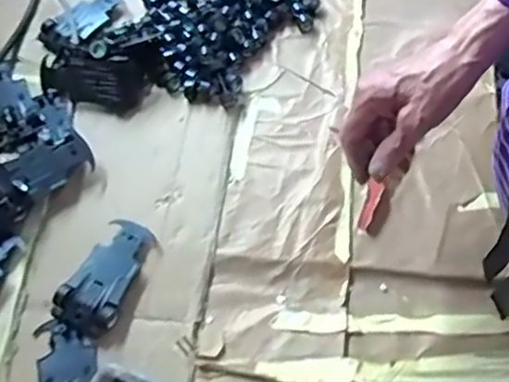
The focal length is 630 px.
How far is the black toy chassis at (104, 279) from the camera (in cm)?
60.1
